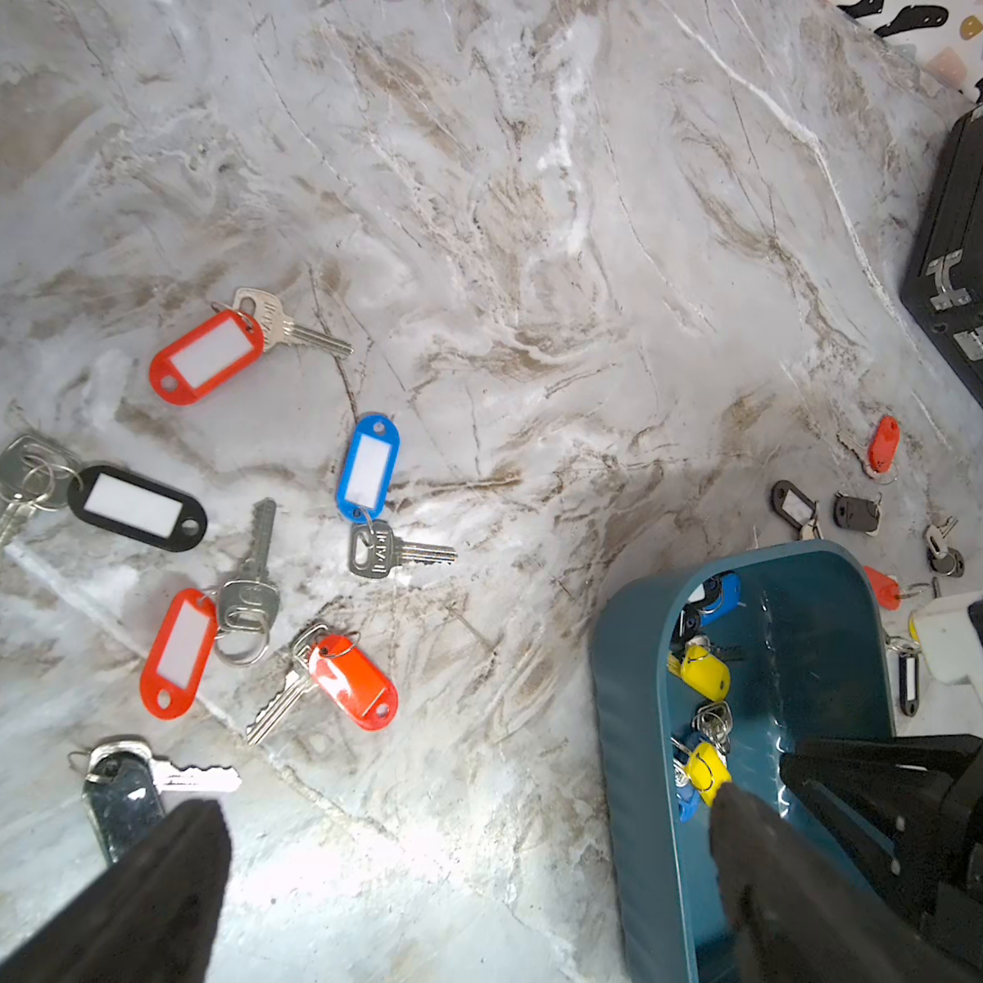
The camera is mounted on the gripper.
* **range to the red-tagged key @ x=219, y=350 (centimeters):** 22.9
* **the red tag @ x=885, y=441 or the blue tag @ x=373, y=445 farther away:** red tag
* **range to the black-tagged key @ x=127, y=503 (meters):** 0.211
